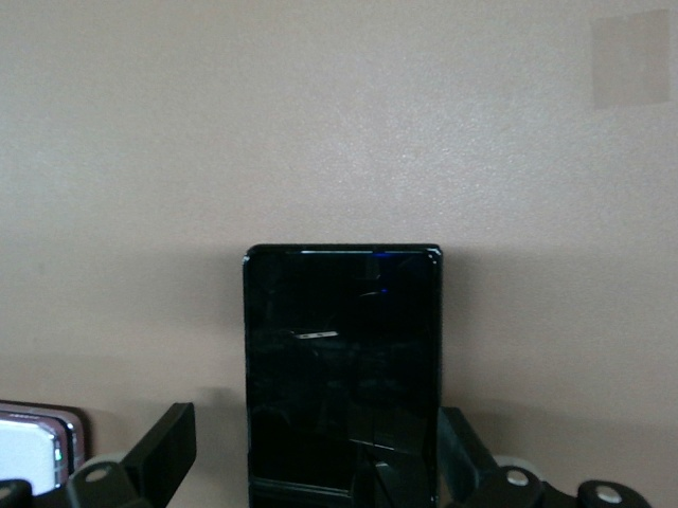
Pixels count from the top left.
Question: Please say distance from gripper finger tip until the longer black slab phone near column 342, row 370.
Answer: 3.7 centimeters.

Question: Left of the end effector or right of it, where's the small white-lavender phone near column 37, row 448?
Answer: Left.

